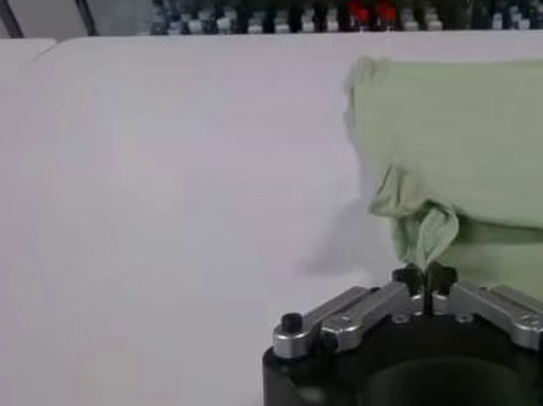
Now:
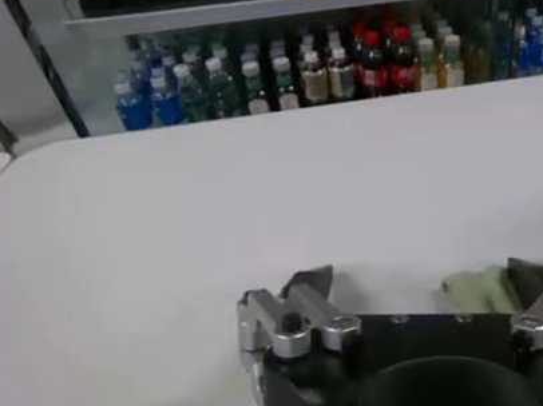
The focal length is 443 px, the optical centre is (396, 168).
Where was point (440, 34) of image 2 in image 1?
[426, 19]
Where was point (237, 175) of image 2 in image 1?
[204, 61]
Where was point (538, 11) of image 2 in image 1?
[518, 9]
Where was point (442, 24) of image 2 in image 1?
[429, 11]
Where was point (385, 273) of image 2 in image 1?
[277, 111]
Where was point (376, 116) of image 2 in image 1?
[311, 40]
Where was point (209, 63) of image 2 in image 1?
[220, 22]
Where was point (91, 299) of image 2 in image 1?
[98, 107]
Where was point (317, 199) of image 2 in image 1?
[251, 77]
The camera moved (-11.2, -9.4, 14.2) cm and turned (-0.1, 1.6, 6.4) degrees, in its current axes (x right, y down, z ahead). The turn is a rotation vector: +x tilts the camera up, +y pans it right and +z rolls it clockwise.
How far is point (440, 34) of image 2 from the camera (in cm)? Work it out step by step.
Match in image 1: (426, 19)
Lens distortion: small
Corrected for the turn = (426, 19) rotated by (0.1, -1.6, -6.4) degrees = (397, 17)
Disparity in x = 397 - 440 = -43 px
Pixels from centre = 397 - 396 = 1 px
Depth = (focal length * move right - pixels from centre * move ahead) / disparity = (443 * (-11.2) - 1 * 14.2) / (-43) = (-4961.6 - 14.2) / (-43) = -4975.8 / (-43) = 115.7 cm
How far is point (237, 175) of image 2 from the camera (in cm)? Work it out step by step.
Match in image 1: (204, 61)
Lens distortion: small
Corrected for the turn = (204, 61) rotated by (0.1, -1.6, -6.4) degrees = (178, 82)
Disparity in y = 82 - 175 = -93 px
Pixels from centre = 82 - 168 = -86 px
Depth = (focal length * move down - pixels from centre * move ahead) / disparity = (443 * (-9.4) - (-86) * 14.2) / (-93) = (-4164.2 - (-1221.2)) / (-93) = -2943 / (-93) = 31.6 cm
